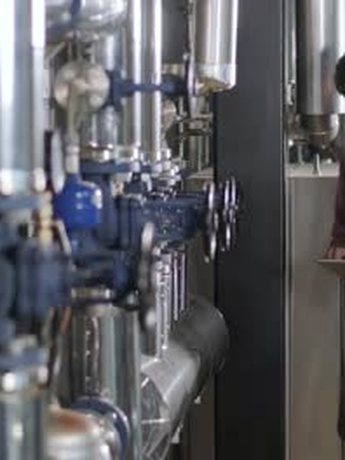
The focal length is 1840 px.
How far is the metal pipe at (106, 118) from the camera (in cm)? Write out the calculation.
Opposite edges: (104, 36), (101, 161)
Physical size ≈ 21.1 cm
Size in pixels = √((104 - 101)² + (161 - 36)²) = 125 px
Distance = focal length · physical size / size in pixels = 1840 · 21.1 / 125 = 310.6 cm
